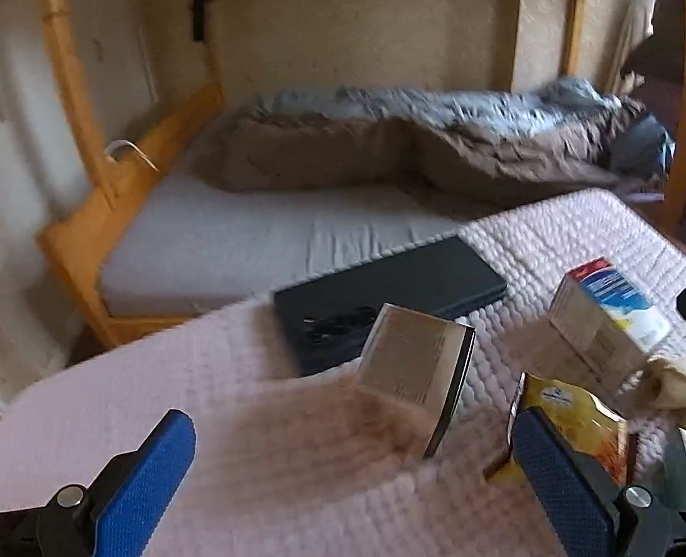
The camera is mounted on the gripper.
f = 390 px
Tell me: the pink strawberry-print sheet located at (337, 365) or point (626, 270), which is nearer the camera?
no pink strawberry-print sheet in this image
At which pixel can you see a wooden bunk bed, and how far away, in cm?
(70, 89), 73.8 centimetres
the depth at the blue-white carton?
about 20.1 centimetres
Point to the brown blanket.
(354, 152)
